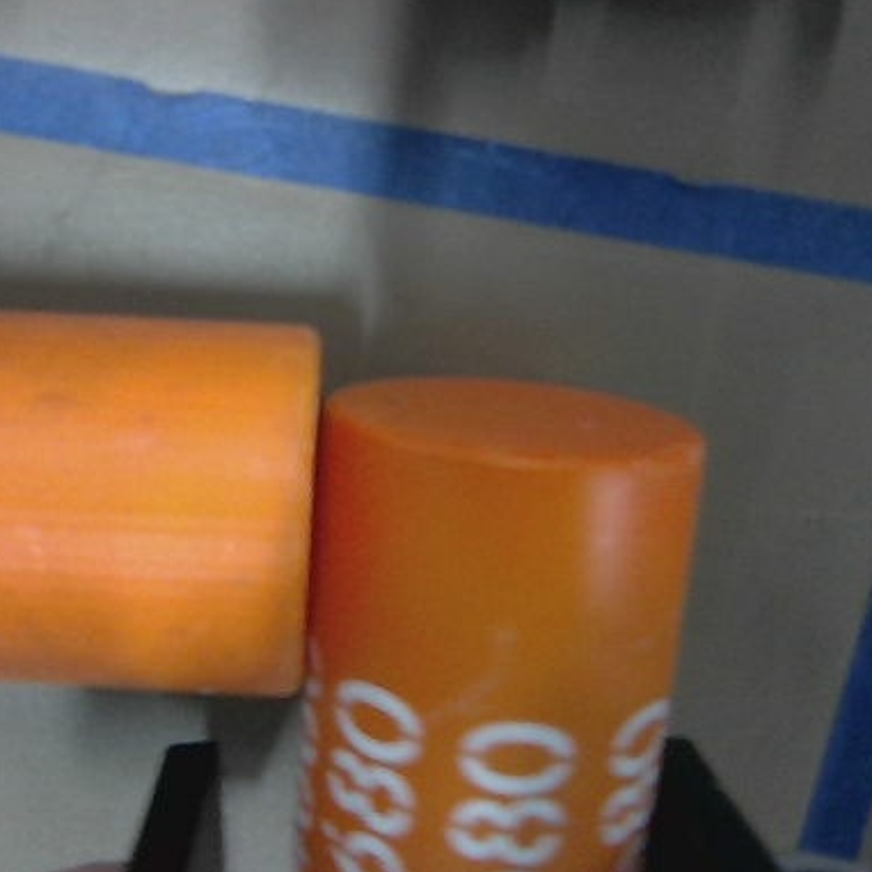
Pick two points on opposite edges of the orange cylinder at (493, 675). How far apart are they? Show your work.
Physical size ≈ 4.1 cm
Opposite edges: (311, 664), (669, 686)
Apparent size = √((669 - 311)² + (686 - 664)²) = 359 px
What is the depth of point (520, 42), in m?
0.146
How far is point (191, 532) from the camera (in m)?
0.117
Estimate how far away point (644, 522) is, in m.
0.109
